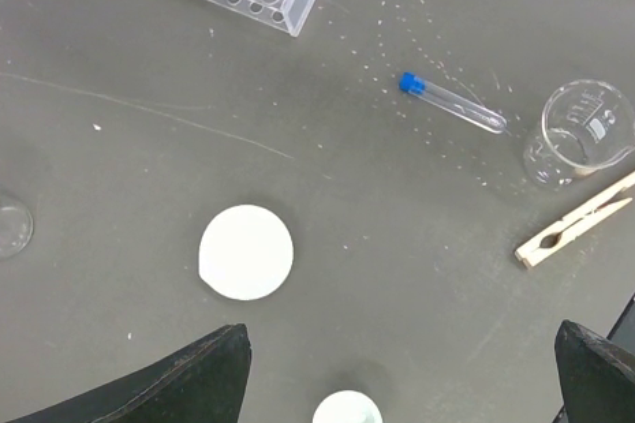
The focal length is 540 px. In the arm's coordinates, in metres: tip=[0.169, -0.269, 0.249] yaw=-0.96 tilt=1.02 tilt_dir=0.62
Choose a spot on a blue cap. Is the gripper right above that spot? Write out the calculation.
Blue cap: at (411, 85)
Going straight down, the gripper lands at: (408, 346)
Gap right in the picture ≈ 0.004 m
Gap up in the picture ≈ 0.190 m
Picture right, in the arm's axes = (cos(yaw), sin(yaw)) = (cos(-0.96), sin(-0.96)) = (0.574, -0.819)
Picture up, in the arm's axes = (-sin(yaw), cos(yaw)) = (0.819, 0.574)
Move = gap right × picture right + gap up × picture up = 0.004 × (0.574, -0.819) + 0.190 × (0.819, 0.574) = (0.158, 0.106) m
Goal = tip + move = (0.169, -0.269) + (0.158, 0.106) = (0.327, -0.163) m
Distance to move = √(0.158² + 0.106²) = 0.190 m
Lined up (within 0.02 m)? 0.190 ≥ 0.02, so no
